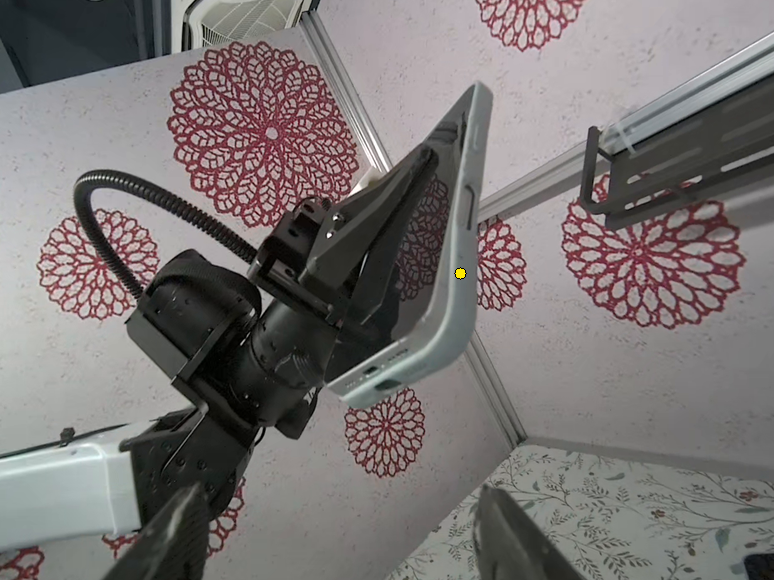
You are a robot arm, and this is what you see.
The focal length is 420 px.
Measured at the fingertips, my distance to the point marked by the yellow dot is 0.07 meters.
